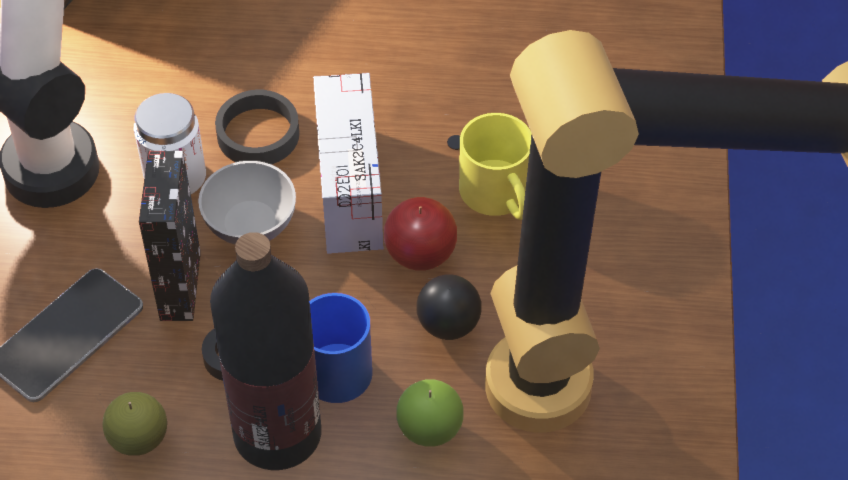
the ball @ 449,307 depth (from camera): 1.81 meters
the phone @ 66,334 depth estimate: 1.86 meters
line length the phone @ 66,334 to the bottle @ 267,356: 0.34 meters
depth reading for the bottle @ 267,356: 1.61 meters
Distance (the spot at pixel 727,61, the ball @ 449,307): 1.30 meters
